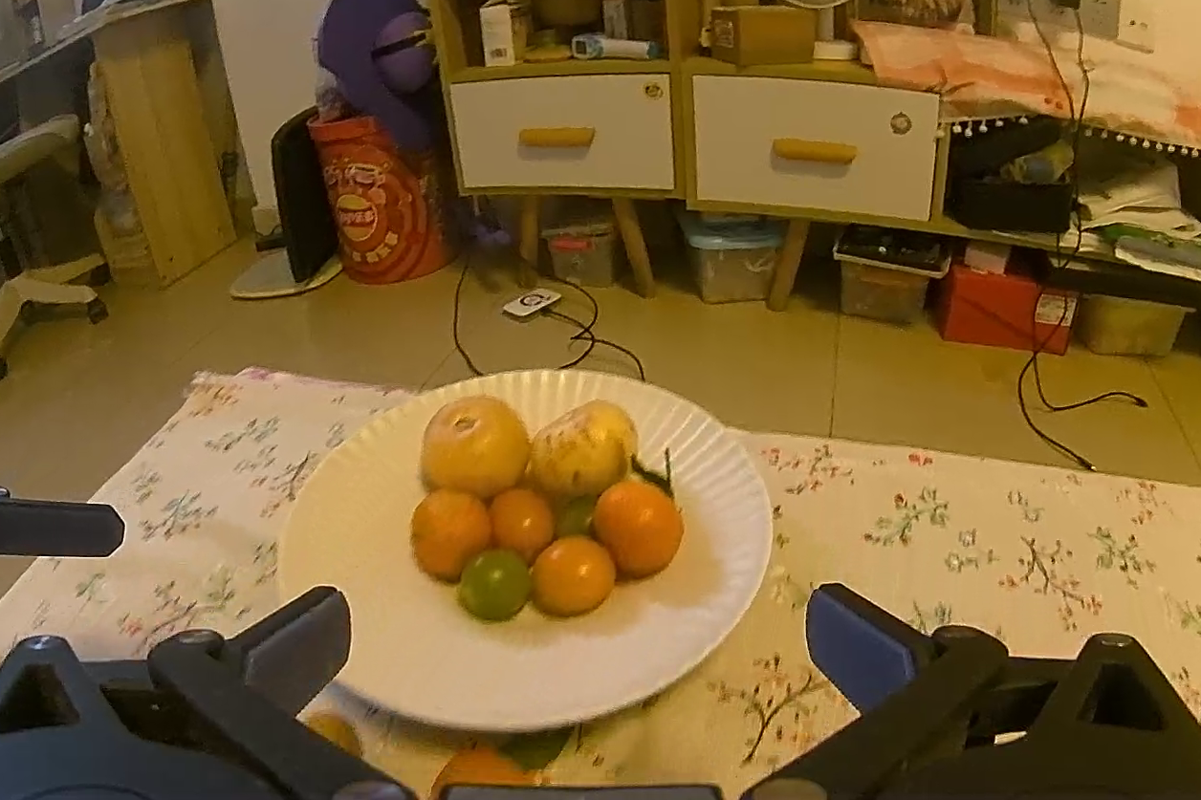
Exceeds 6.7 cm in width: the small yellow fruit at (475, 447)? No.
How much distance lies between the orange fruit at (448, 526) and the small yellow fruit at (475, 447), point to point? Approx. 40 mm.
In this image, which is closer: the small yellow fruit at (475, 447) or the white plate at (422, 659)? The white plate.
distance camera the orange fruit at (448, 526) Approx. 302 mm.
